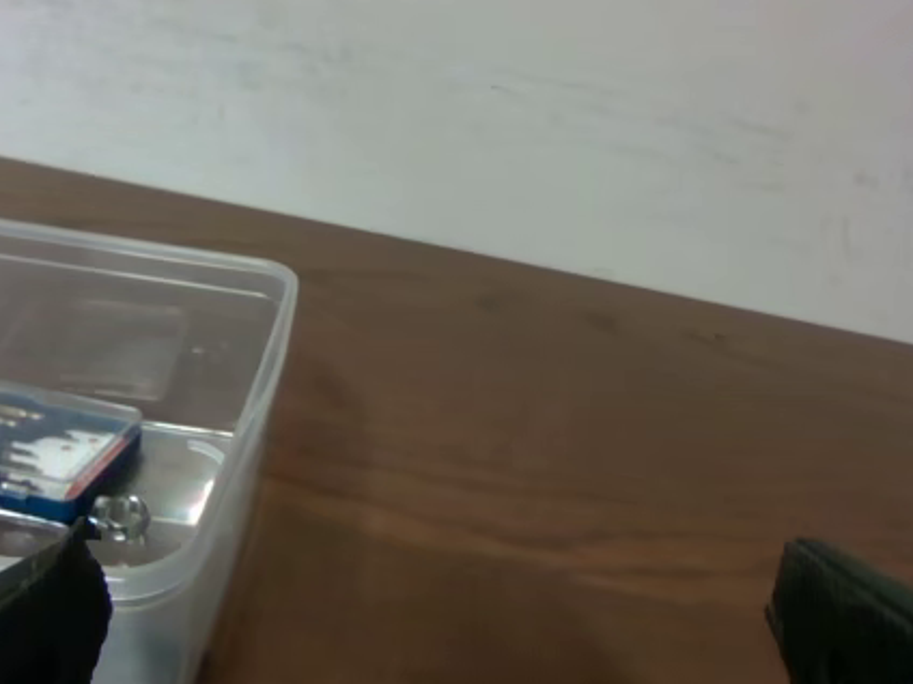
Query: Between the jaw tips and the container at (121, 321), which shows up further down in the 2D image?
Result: the jaw tips
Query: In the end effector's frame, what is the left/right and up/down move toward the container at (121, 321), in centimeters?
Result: 15.4 cm left / 6.2 cm down
